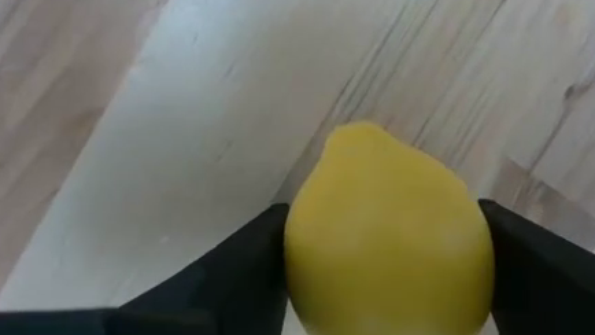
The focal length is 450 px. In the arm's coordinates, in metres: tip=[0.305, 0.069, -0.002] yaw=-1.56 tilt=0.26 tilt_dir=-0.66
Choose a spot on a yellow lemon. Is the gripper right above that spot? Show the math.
Yellow lemon: pixel (387, 254)
Going straight down, the gripper lands at: (380, 223)
Error right in the image ≈ -0.006 m
Error up in the image ≈ 0.004 m
Image right, in the arm's axes = (cos(yaw), sin(yaw)) = (cos(-1.56), sin(-1.56)) = (0.011, -1.000)
Image up, in the arm's axes = (-sin(yaw), cos(yaw)) = (1.000, 0.011)
Move = error right · image right + error up · image up = -0.006 · (0.011, -1.000) + 0.004 · (1.000, 0.011) = (0.004, 0.006) m
Goal = tip + move = (0.305, 0.069) + (0.004, 0.006) = (0.309, 0.075) m
Distance to move = √(0.004² + 0.006²) = 0.007 m
Lined up (within 0.02 m)? 0.007 < 0.02, so yes
